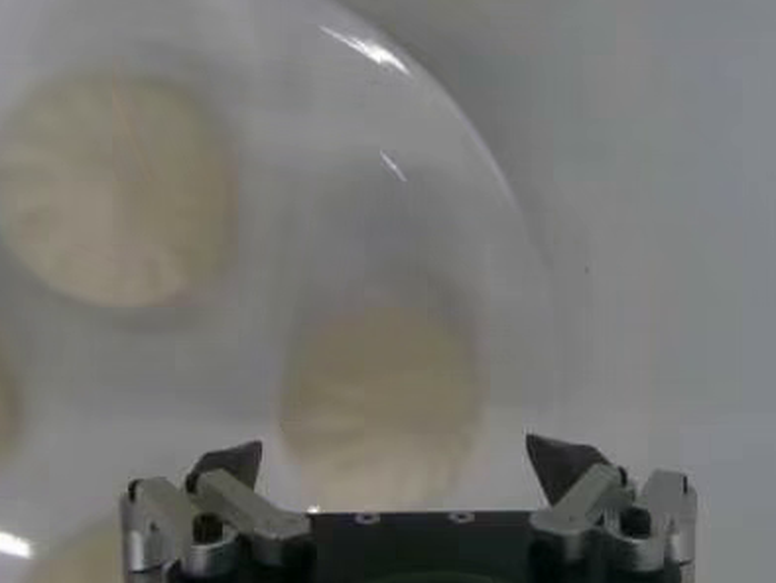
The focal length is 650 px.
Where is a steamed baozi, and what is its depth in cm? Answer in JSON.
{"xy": [111, 186], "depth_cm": 23.4}
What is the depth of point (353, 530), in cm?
15.7
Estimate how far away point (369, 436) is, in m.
0.263
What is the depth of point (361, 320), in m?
0.262
